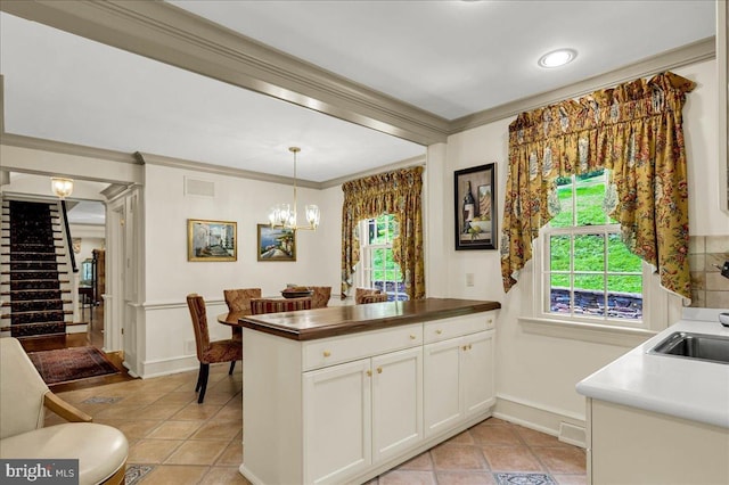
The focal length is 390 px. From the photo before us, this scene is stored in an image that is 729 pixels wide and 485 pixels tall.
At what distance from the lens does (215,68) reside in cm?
219

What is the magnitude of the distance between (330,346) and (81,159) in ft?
13.1

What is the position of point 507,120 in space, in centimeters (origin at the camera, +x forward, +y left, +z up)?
(326, -120, 103)

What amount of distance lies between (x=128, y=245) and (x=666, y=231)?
552 centimetres

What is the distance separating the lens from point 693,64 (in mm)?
2383

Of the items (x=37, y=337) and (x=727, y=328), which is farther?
(x=37, y=337)

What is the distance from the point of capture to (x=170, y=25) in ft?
6.42

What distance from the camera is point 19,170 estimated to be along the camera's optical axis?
4.04m

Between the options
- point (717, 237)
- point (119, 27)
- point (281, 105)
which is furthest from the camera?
point (281, 105)

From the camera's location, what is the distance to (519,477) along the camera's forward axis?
2367mm

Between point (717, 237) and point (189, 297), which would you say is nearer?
point (717, 237)

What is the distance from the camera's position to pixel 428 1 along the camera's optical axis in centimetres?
194

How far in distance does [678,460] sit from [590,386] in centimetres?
26

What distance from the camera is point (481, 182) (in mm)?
3412

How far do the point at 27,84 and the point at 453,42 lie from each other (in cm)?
300

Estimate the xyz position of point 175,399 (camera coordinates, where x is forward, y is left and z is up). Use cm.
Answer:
(382, 185, -154)

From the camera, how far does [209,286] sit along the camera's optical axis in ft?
16.5

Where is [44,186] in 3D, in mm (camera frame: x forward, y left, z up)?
(6996, 5745, 1014)

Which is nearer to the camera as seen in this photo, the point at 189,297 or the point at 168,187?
the point at 189,297

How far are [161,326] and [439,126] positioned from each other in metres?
3.87

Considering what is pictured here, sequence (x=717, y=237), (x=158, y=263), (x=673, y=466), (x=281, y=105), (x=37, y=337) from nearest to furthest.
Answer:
(x=673, y=466) < (x=717, y=237) < (x=281, y=105) < (x=158, y=263) < (x=37, y=337)

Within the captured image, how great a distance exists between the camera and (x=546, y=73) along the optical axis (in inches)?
107

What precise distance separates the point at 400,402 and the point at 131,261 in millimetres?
4072
